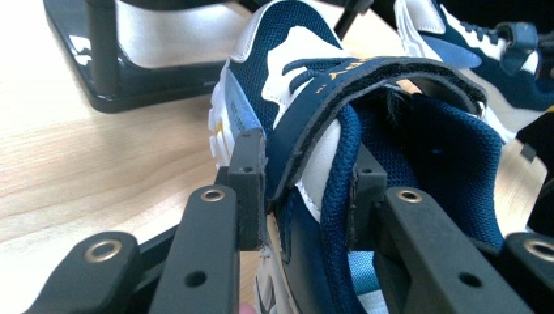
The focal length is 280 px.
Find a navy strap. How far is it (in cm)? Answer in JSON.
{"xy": [518, 33], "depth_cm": 29.1}
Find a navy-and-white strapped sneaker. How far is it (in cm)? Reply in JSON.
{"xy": [495, 55], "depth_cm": 29.9}
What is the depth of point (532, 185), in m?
0.399
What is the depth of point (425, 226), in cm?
6.2
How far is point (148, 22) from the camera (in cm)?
27.7
